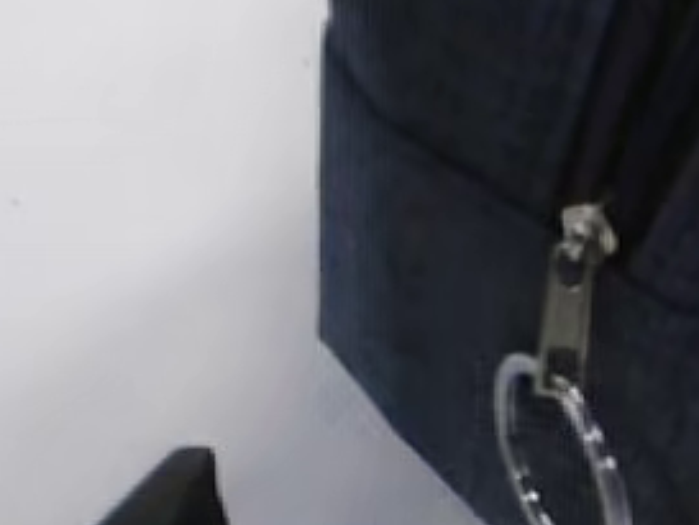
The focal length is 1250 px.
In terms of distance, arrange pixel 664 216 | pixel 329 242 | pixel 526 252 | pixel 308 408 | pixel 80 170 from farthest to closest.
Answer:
pixel 80 170
pixel 308 408
pixel 329 242
pixel 526 252
pixel 664 216

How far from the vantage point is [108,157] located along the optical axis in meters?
0.32

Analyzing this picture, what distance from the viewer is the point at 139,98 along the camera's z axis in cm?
33.2

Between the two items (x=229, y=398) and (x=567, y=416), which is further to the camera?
(x=229, y=398)

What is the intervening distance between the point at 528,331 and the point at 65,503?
121 millimetres

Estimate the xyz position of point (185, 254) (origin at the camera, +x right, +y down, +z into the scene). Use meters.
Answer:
(-0.037, -0.002, 0.290)

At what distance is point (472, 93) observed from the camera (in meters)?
0.14

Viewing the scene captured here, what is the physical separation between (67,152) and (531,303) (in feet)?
0.63

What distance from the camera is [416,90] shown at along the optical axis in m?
0.15

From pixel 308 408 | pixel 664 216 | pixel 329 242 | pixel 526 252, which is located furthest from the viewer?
pixel 308 408

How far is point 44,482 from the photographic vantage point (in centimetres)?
25.1

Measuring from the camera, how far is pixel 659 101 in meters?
0.12

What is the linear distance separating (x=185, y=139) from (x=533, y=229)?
0.593ft

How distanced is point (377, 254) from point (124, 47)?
190 millimetres

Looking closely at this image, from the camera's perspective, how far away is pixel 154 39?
34.9cm

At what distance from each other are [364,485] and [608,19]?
0.13 meters

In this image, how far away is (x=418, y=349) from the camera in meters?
0.19

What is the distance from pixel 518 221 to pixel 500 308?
1.6 centimetres

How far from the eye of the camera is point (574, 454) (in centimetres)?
16.1

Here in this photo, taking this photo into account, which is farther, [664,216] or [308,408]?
[308,408]

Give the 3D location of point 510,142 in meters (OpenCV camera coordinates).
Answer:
(0.019, -0.014, 0.144)

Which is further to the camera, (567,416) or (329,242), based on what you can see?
(329,242)

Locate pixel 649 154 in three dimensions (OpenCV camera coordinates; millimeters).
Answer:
(31, -11, 129)
